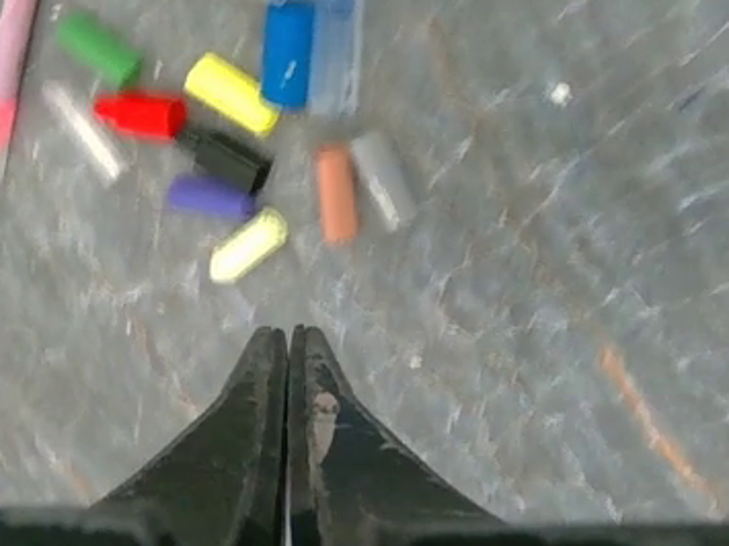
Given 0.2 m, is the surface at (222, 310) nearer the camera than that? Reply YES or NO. NO
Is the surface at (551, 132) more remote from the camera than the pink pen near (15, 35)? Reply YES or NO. NO
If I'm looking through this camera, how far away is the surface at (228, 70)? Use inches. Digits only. 11.2
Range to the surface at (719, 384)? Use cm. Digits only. 26.9
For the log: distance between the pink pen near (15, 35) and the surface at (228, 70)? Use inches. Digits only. 3.4
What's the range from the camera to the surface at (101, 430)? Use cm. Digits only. 39.6
